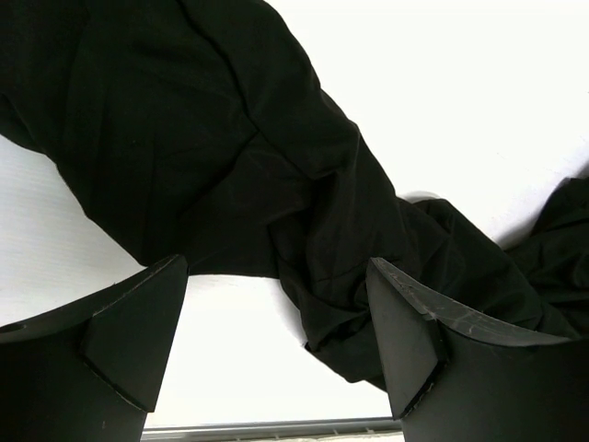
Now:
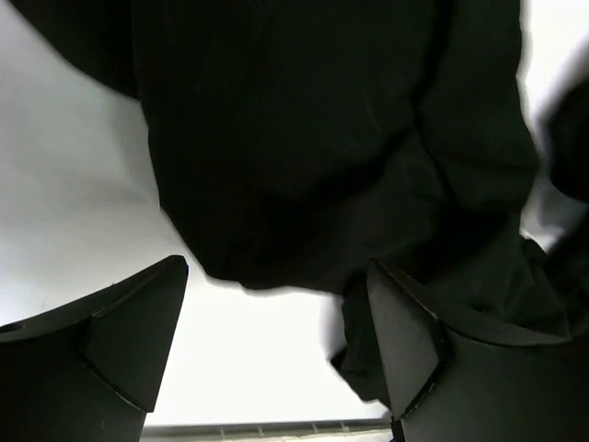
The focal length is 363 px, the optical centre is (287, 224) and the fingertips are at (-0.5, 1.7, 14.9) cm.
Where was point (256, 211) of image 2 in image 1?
[157, 210]
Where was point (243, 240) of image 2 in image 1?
[153, 231]
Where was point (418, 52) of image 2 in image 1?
[228, 84]
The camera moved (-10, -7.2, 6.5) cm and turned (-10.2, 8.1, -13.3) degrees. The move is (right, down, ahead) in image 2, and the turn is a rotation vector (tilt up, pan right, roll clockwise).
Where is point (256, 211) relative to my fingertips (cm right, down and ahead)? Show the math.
Match in image 1: (157, 210)
Lens distortion: small
Corrected for the turn = (157, 210) rotated by (10.2, -8.1, 13.3) degrees = (106, 102)
Disparity in x = 106 - 256 = -150 px
Pixels from centre = 106 - 287 = -181 px
Depth = (focal length * move right - pixels from centre * move ahead) / disparity = (363 * (-10) - (-181) * 6.5) / (-150) = (-3630 - (-1176.5)) / (-150) = -2453.5 / (-150) = 16.4 cm
Right of the camera = (x - centre x) * depth / focal length = (256 - 287) * 16.4 / 363 = -1.4 cm
Down from the camera = (y - centre y) * depth / focal length = (211 - 224) * 16.4 / 363 = -0.6 cm
From the fingertips = (right, down, depth) - fingertips = (-1.4, -0.6, 16.4) - (-0.5, 1.7, 14.9) = (-0.9, -2.3, 1.5) cm
Would the fingertips close on that exact spot? no
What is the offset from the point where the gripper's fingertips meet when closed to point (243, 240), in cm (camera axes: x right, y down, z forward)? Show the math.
Match in image 1: (153, 231)
Lens distortion: small
Corrected for the turn = (153, 231) rotated by (10.2, -8.1, 13.3) degrees = (98, 124)
Disparity in x = 98 - 243 = -145 px
Pixels from centre = 98 - 287 = -189 px
Depth = (focal length * move right - pixels from centre * move ahead) / disparity = (363 * (-10) - (-189) * 6.5) / (-145) = (-3630 - (-1228.5)) / (-145) = -2401.5 / (-145) = 16.6 cm
Right of the camera = (x - centre x) * depth / focal length = (243 - 287) * 16.6 / 363 = -2.0 cm
Down from the camera = (y - centre y) * depth / focal length = (240 - 224) * 16.6 / 363 = 0.7 cm
From the fingertips = (right, down, depth) - fingertips = (-2.0, 0.7, 16.6) - (-0.5, 1.7, 14.9) = (-1.5, -1.0, 1.7) cm
Would the fingertips close on that exact spot? no
